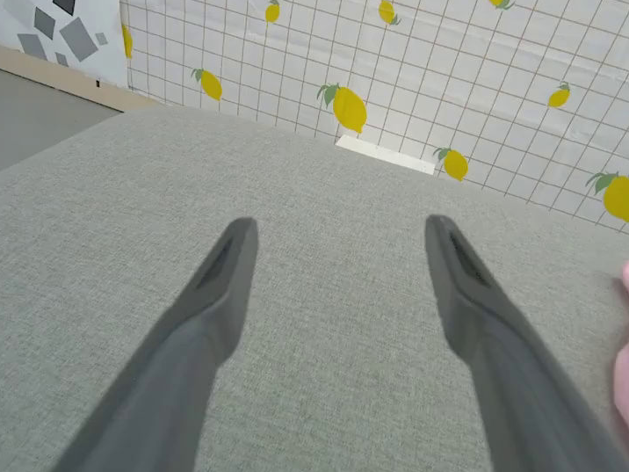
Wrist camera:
Prompt: For my depth test, please say which of pixel (14, 257) and the lemon-print wall at (468, 31) is the farther object.
Response: the lemon-print wall at (468, 31)

Prompt: What distance separates pixel (104, 150) from the camera?
Response: roughly 14.1 inches

Prompt: Give me the depth of pixel (563, 51).
Response: roughly 28.0 inches

Prompt: What's the camera's distance to pixel (83, 386)?
Response: roughly 7.8 inches

Prompt: Does pixel (51, 286) fall at a range of less than 4 inches from the camera?
Response: no

Prompt: How far from the camera would you say pixel (73, 15) is?
Response: roughly 38.6 inches

Prompt: What distance is pixel (421, 168) from the camera at?
Response: roughly 35.2 inches

Prompt: Straight-line distance, pixel (104, 150) to pixel (73, 15)?
Response: roughly 34.2 inches

